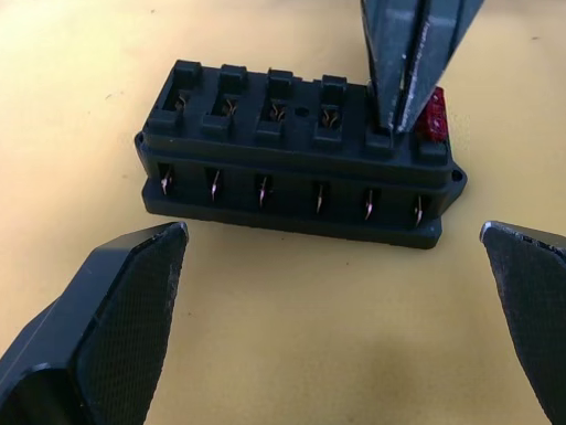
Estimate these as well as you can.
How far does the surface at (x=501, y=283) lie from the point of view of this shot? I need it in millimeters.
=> Approx. 93 millimeters.
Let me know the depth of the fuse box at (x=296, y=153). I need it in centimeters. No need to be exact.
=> Approx. 12 centimeters.
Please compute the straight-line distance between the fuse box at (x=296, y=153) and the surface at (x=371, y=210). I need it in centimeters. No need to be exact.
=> Approx. 3 centimeters.
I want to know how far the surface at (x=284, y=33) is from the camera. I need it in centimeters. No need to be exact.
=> Approx. 18 centimeters.
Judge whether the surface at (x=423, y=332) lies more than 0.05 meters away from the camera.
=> Yes.
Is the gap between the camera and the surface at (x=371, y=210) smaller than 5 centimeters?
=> No.
